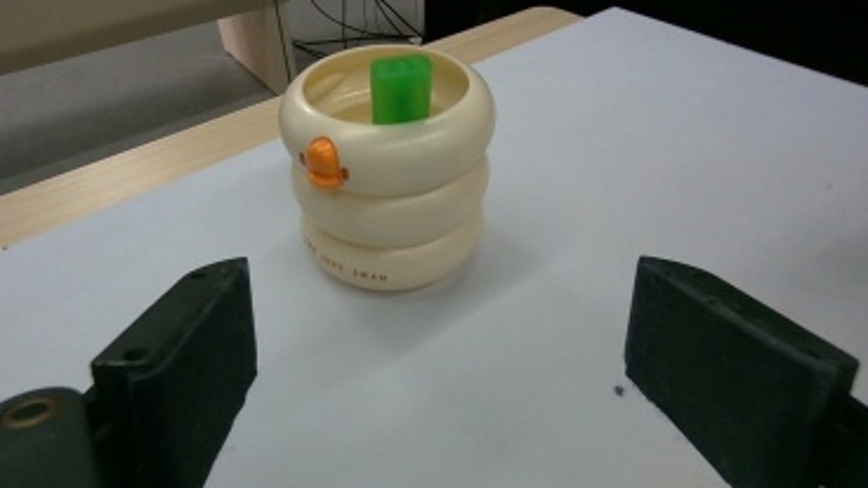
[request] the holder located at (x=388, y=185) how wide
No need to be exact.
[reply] 10 centimeters
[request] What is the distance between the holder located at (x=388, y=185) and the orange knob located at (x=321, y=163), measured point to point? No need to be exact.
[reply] 3 centimeters
